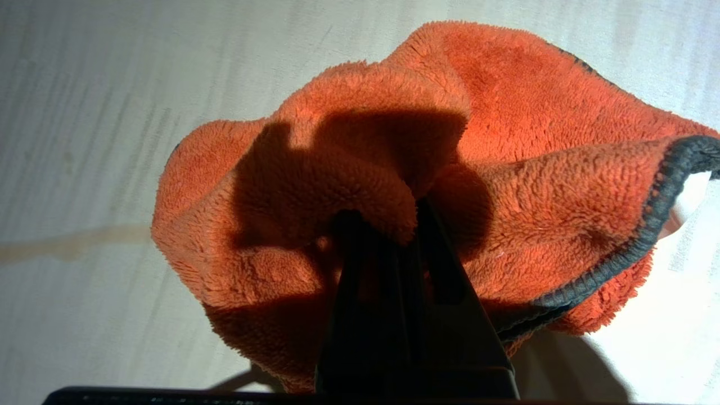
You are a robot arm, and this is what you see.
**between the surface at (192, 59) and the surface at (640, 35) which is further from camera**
the surface at (192, 59)

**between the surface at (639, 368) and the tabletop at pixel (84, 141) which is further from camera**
the tabletop at pixel (84, 141)

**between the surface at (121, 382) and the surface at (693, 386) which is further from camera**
the surface at (121, 382)

